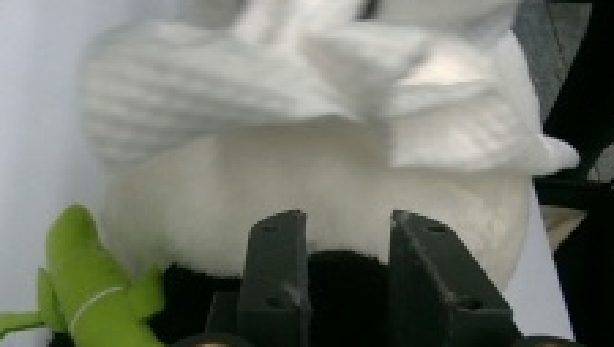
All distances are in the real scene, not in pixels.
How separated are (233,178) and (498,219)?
0.06 metres

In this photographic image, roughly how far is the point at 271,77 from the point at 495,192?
0.171 ft

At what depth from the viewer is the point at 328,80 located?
0.10 m

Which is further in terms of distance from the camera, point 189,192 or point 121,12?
point 121,12

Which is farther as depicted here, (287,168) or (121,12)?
(121,12)

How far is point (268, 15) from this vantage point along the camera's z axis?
0.11m

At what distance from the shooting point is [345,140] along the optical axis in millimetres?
116

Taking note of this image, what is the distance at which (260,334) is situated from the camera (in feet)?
0.24

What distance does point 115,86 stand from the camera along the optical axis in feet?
0.34

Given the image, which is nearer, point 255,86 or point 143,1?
point 255,86

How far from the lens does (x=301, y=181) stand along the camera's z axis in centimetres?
11.7

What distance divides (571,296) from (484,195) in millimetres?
289

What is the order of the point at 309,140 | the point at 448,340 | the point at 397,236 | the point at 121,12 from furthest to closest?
the point at 121,12, the point at 309,140, the point at 397,236, the point at 448,340

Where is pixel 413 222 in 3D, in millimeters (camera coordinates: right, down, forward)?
(18, 8, 98)

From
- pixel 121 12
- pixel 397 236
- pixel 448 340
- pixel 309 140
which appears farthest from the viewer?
pixel 121 12

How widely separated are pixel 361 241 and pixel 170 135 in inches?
1.59

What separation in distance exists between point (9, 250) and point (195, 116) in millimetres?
183

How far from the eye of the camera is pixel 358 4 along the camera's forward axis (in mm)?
110

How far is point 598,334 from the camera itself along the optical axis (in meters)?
0.34

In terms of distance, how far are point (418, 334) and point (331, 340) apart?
0.74 inches

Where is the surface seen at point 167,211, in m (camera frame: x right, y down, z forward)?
(-0.031, 0.009, 0.130)

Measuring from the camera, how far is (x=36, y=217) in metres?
0.26

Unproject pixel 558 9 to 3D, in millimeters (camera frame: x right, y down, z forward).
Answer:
(526, -341, 1278)
